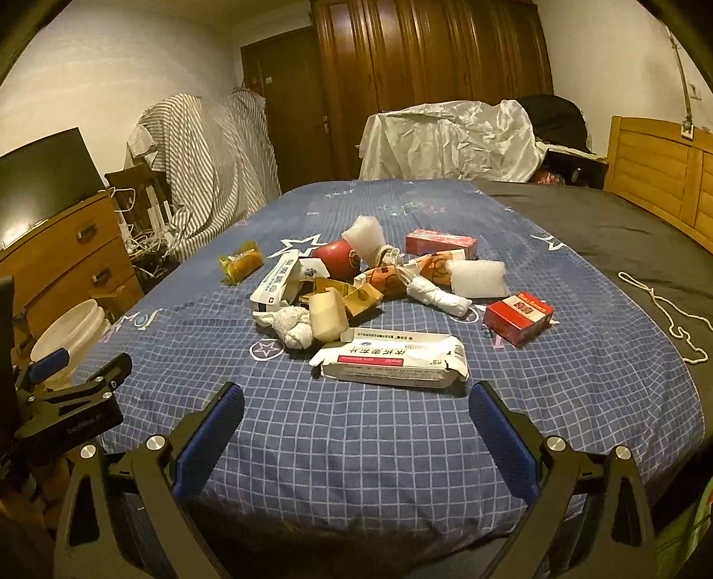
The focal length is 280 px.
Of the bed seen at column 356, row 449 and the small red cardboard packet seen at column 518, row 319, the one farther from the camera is the small red cardboard packet.
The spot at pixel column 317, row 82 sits 216.2 cm from the camera.
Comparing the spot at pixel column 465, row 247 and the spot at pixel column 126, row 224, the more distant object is the spot at pixel column 126, row 224.
